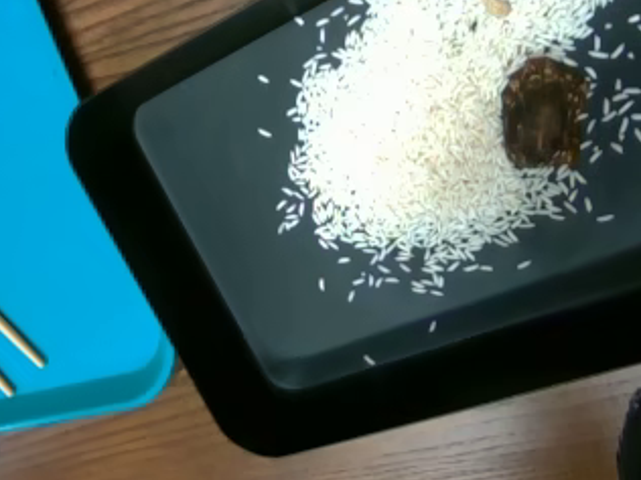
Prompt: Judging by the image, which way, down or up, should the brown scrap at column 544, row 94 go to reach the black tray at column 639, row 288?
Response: down

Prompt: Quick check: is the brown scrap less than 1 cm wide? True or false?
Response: false

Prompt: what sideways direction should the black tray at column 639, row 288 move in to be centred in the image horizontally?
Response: left

